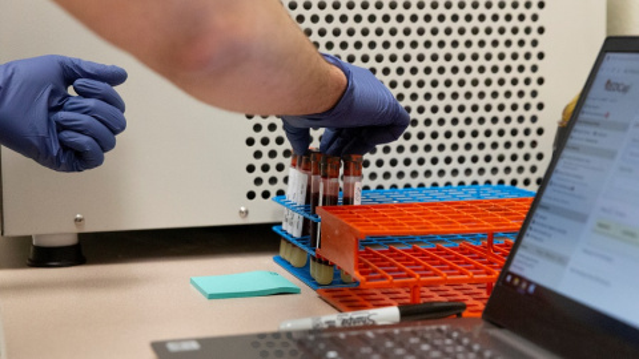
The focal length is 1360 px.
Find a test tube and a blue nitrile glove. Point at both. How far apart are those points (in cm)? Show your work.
Test tube: at (328, 201), depth ≈ 108.7 cm
Blue nitrile glove: at (352, 117), depth ≈ 105.5 cm
Difference in the image plane ≈ 6.8 cm
Depth difference = 108.7 − 105.5 = 3.2 cm
Total distance = √(difference in the image plane² + depth difference²) = √(6.8² + 3.2²) = 7.5 cm
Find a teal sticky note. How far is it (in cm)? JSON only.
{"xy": [242, 285], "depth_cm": 105.5}
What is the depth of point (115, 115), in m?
1.090
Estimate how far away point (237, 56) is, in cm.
86.7
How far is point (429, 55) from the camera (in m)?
1.204
